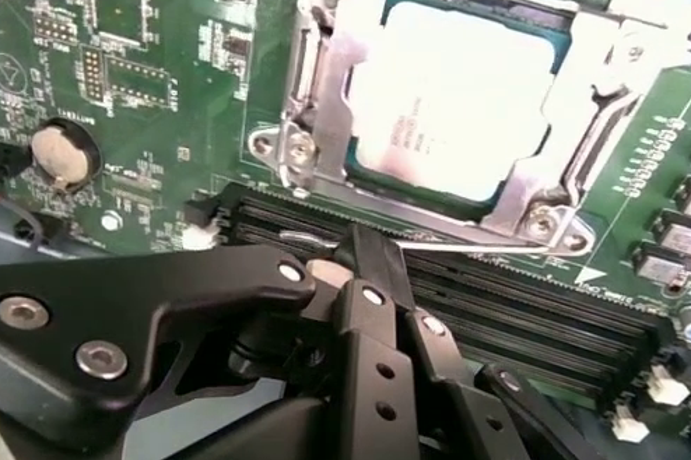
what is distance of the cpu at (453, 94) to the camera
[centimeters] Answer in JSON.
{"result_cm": 13.4}
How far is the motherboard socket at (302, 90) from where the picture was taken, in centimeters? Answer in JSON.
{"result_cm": 14.5}
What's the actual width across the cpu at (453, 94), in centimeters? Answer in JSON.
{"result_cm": 4.8}
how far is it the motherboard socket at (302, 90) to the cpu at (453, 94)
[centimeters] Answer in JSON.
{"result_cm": 3.9}
